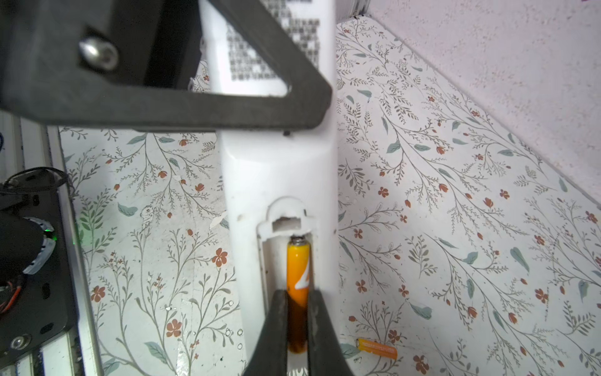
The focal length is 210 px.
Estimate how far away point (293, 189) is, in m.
0.080
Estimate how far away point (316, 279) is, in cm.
8.9
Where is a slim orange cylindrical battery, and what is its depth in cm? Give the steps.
Location: (299, 247)
Edges: (297, 352), (298, 236)
Apparent span = sqrt((298 - 297)**2 + (352 - 236)**2) = 116 px
Actual span ~ 4.8 cm
Distance from the camera = focal length * actual span / apparent span = 210 * 4.8 / 116 = 8.7 cm
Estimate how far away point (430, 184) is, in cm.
34.4
